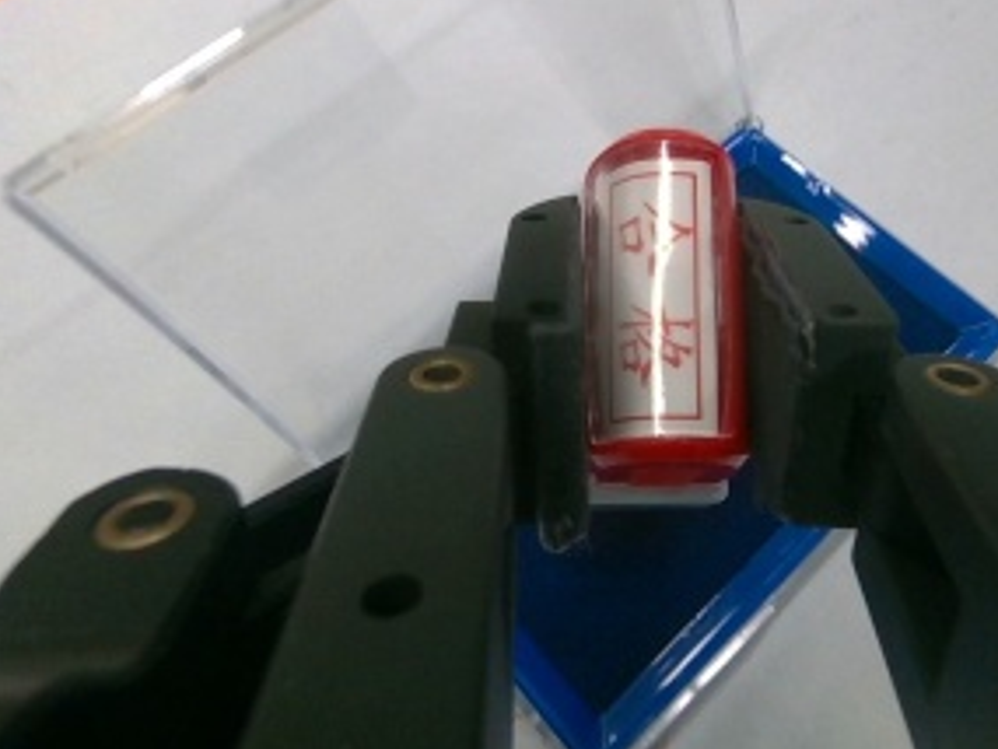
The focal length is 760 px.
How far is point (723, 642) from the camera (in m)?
0.151
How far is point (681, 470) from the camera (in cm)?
10.3
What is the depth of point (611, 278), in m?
0.103
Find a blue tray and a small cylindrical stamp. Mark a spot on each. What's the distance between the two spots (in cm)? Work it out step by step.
Blue tray: at (646, 607), depth ≈ 15.4 cm
Small cylindrical stamp: at (663, 309), depth ≈ 10.0 cm
Difference in the image plane ≈ 5.8 cm
Depth difference = 15.4 − 10.0 = 5.4 cm
Total distance = √(difference in the image plane² + depth difference²) = √(5.8² + 5.4²) = 7.9 cm
